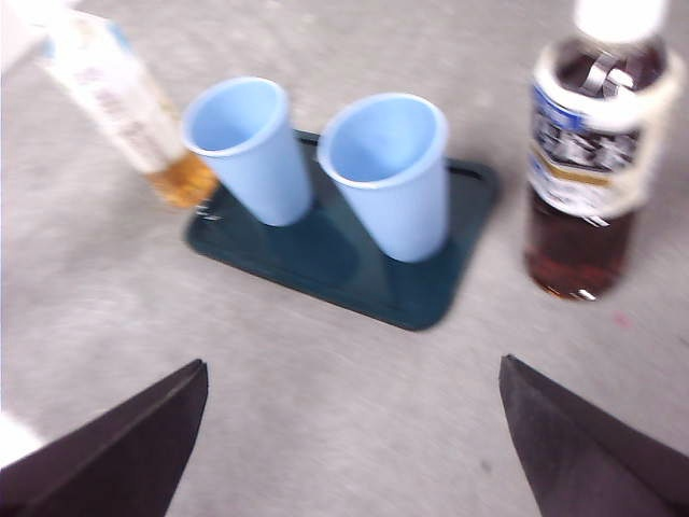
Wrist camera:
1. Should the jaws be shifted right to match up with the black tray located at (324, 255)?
No
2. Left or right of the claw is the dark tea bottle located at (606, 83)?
In this image, the dark tea bottle located at (606, 83) sits on the gripper's right.
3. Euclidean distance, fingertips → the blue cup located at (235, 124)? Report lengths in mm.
The straight-line distance between the gripper tips and the blue cup located at (235, 124) is 339 mm.
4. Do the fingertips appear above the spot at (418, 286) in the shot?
No.
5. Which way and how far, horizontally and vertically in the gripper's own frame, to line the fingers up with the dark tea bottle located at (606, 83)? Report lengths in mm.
In the gripper's frame, pointing the fingers straight at the dark tea bottle located at (606, 83) calls for a shift of 105 mm right and 66 mm up.
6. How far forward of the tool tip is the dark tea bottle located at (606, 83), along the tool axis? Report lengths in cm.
The gripper's remaining advance to be level with the dark tea bottle located at (606, 83) is 11 cm.
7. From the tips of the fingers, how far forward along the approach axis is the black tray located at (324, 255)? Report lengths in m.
Looking down the gripper's axis, the fingertips are behind the black tray located at (324, 255) by 0.28 m.
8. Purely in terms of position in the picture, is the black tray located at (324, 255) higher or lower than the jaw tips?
In the picture, the black tray located at (324, 255) appears higher than the jaw tips.
